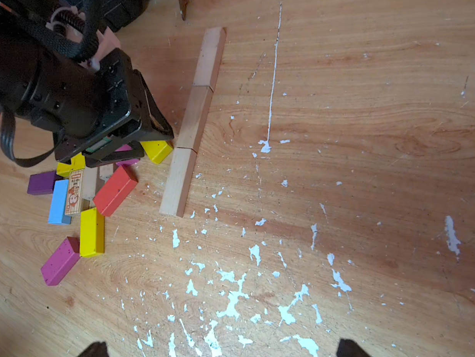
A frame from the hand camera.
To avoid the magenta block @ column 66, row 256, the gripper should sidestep right.
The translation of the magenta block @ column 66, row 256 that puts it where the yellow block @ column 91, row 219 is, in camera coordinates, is 35 millimeters right, 46 millimeters up and 2 millimeters back.
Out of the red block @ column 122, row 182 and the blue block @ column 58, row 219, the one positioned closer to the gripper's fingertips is the red block.
